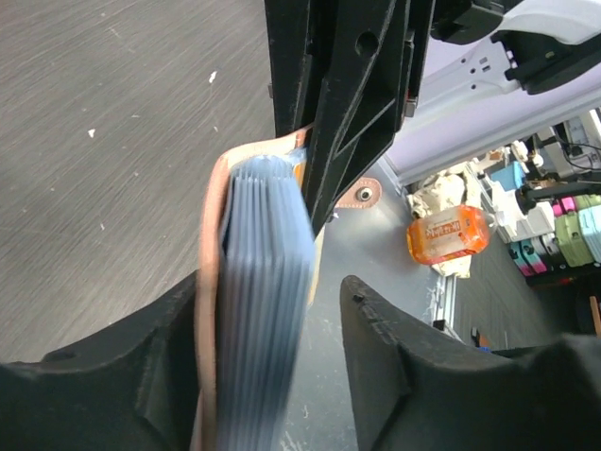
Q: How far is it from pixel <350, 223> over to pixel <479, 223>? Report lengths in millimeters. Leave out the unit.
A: 280
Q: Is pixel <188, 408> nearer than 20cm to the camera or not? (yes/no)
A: Yes
